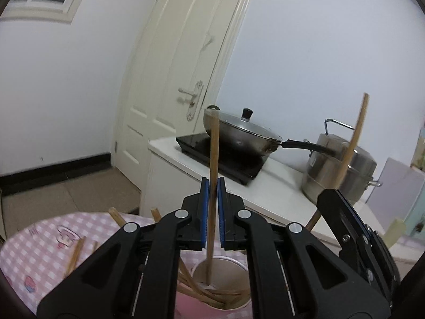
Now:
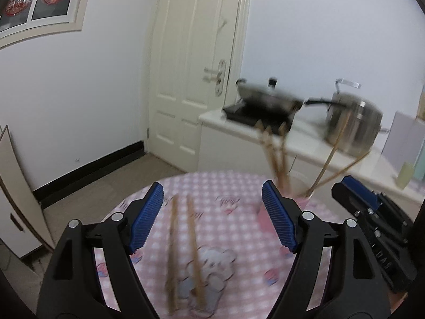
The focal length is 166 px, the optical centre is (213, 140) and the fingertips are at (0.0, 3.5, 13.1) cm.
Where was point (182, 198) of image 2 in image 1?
[90, 243]
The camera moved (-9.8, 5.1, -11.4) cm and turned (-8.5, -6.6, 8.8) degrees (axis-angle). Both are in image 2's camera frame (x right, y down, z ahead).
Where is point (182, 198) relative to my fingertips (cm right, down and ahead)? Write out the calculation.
Match in image 1: (90, 243)
Lens distortion: too large to triangulate
Depth ~ 35.2 cm
Right of the camera ~ -6.8 cm
Down from the camera ~ 12.9 cm
From the fingertips = (right, down, depth) - fingertips = (-6.8, 12.9, 35.2) - (0.0, 3.5, 13.1) = (-6.8, 9.4, 22.1) cm
Between the fingers? no
